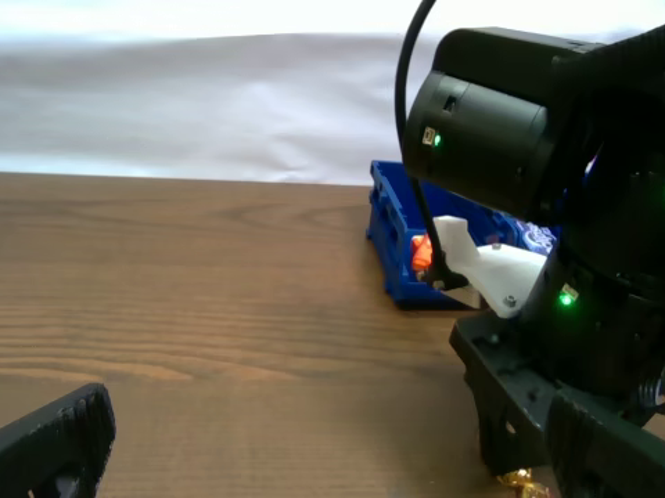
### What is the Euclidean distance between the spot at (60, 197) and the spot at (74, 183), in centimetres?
4.3 centimeters

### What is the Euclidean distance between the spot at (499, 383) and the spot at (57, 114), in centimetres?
59.7 centimeters

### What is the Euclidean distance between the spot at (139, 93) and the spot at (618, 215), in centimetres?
54.7 centimeters

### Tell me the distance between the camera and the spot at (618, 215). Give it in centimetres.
16.1 centimeters

